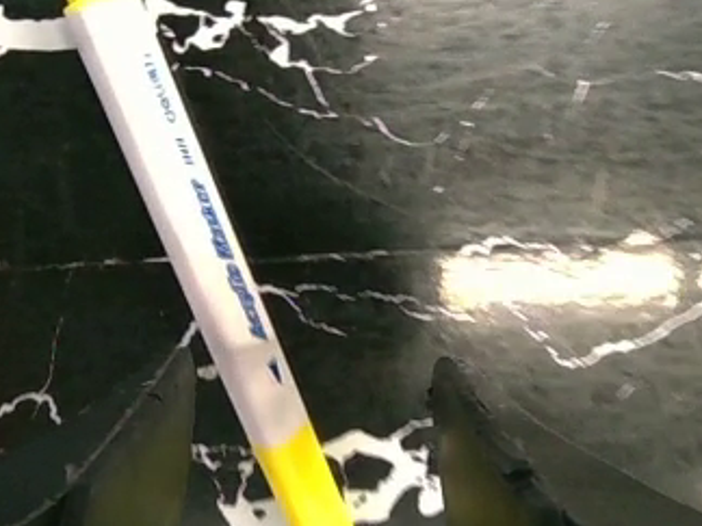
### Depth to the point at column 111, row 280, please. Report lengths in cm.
16.1 cm

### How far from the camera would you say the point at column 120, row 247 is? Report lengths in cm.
15.9 cm

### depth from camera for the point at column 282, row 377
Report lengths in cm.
16.4 cm

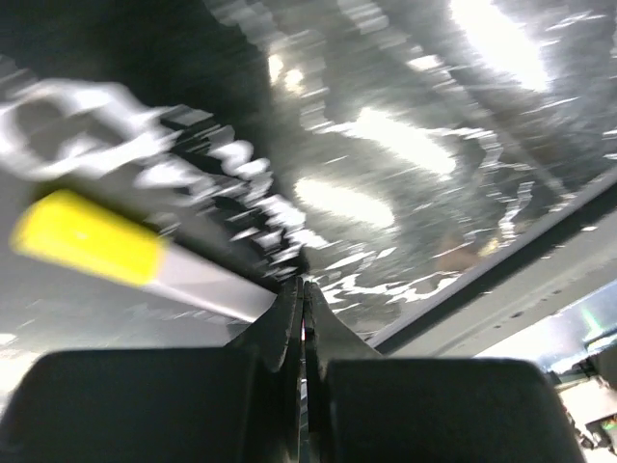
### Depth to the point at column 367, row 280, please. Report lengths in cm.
16.8 cm

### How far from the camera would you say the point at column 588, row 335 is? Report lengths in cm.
44.9 cm

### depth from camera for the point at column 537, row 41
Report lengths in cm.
9.2 cm

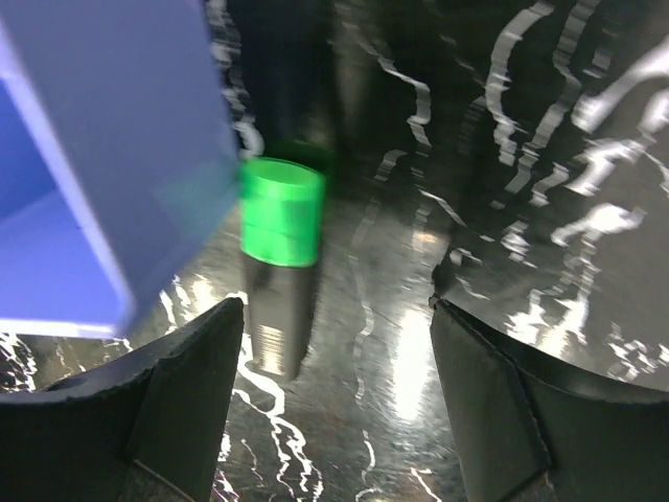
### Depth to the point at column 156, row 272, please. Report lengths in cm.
9.4 cm

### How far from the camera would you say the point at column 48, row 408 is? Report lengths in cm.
5.2 cm

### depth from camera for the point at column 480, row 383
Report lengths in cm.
9.9 cm

